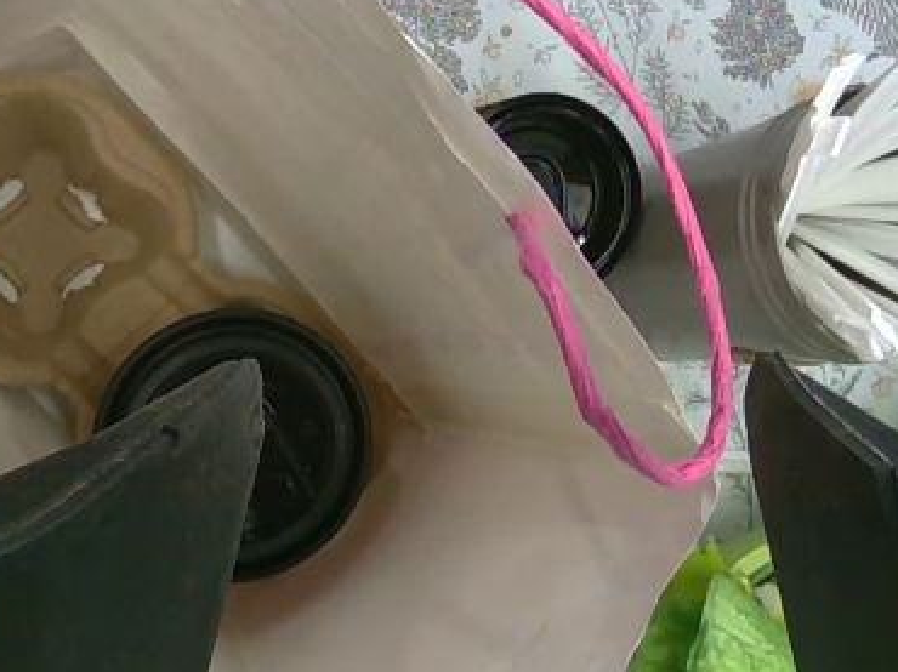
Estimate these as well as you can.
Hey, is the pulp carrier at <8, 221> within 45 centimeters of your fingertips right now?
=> yes
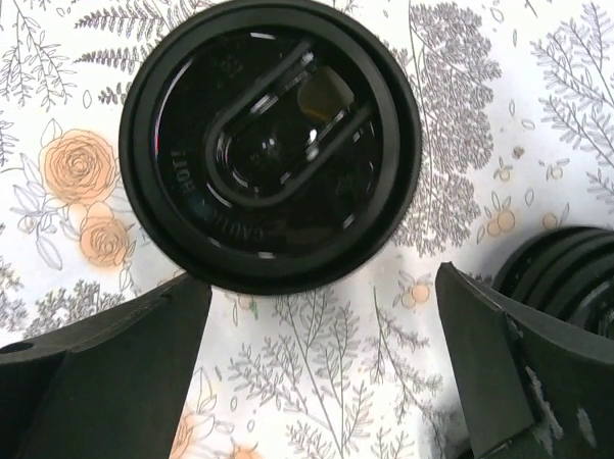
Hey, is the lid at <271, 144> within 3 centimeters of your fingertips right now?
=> no
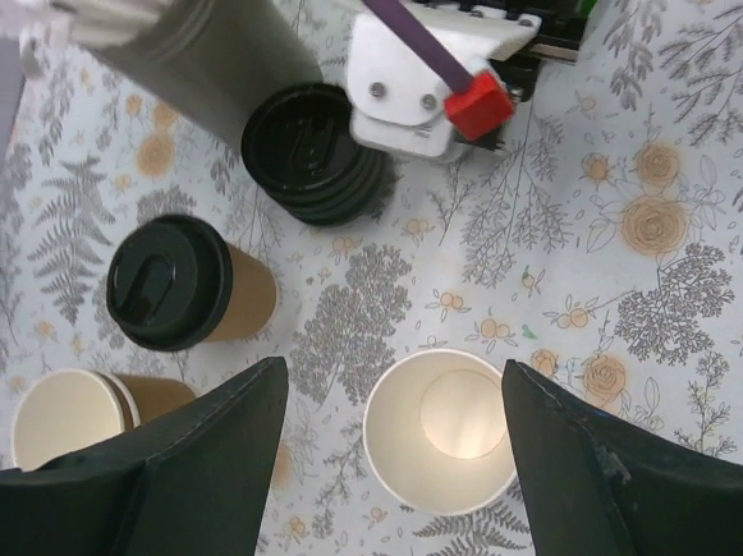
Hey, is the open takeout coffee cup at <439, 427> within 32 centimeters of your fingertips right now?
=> yes
